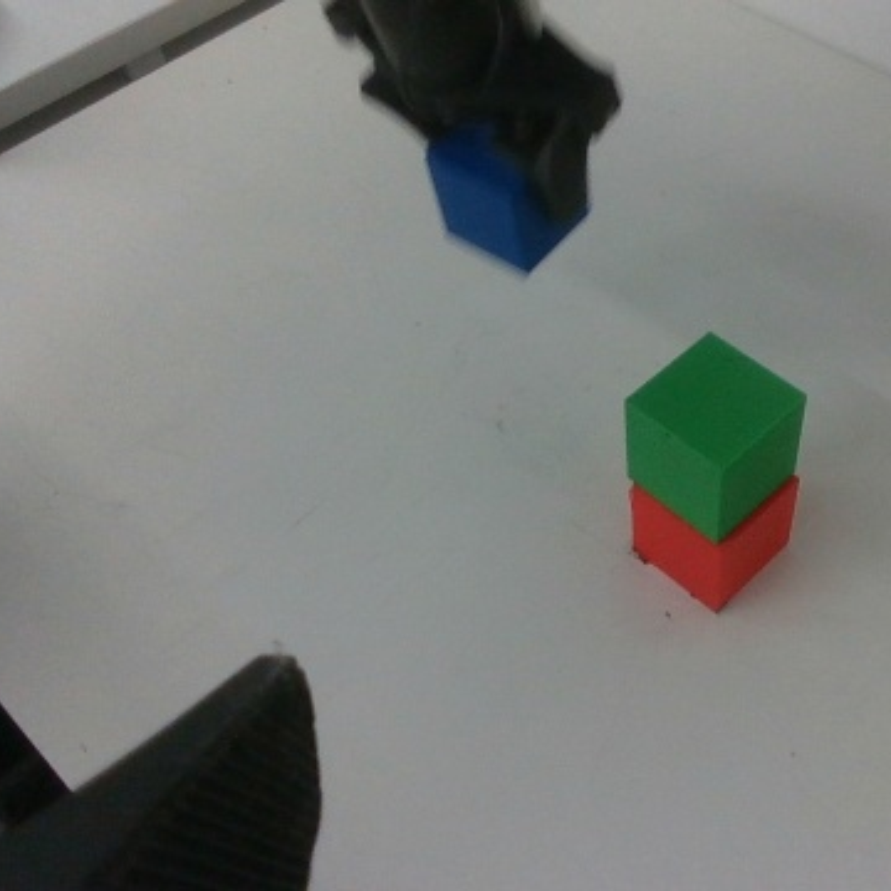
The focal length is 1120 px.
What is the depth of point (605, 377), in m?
0.569
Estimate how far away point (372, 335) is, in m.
0.591
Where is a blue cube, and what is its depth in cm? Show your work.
Pixel: (491, 211)
Edge pixels: (430, 147), (551, 249)
Size in pixels = √((551 − 430)² + (249 − 147)²) = 158 px
True size ≈ 6.7 cm
Distance from the camera = focal length × true size ÷ size in pixels = 1120 × 6.7 ÷ 158 = 47.5 cm
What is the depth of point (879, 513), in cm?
51.5
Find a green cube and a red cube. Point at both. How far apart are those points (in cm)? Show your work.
Green cube: pixel (711, 412), depth ≈ 41.9 cm
Red cube: pixel (711, 568), depth ≈ 46.0 cm
Offset across the image ≈ 6.3 cm
Depth offset = 46.0 − 41.9 = 4.1 cm
Straight-line distance = √(offset across the image² + depth offset²) = √(6.3² + 4.1²) = 7.5 cm
